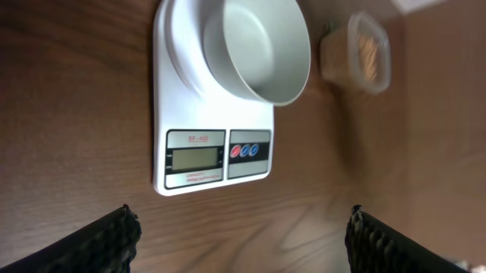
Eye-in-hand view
**Looking at the display, how wide is it? Reply in plain English.**
A gripper closing on the display needs an opening of about 1.9 centimeters.

**If I'm looking through this camera, how far away is the display? Reply in plain English.**
Measured from the camera, the display is 24.0 centimeters away.

**In the actual world, the display at (191, 158) is how far from the scale at (213, 127)? Reply in plain English.**
Going straight from the display at (191, 158) to the scale at (213, 127) covers 3.9 centimeters.

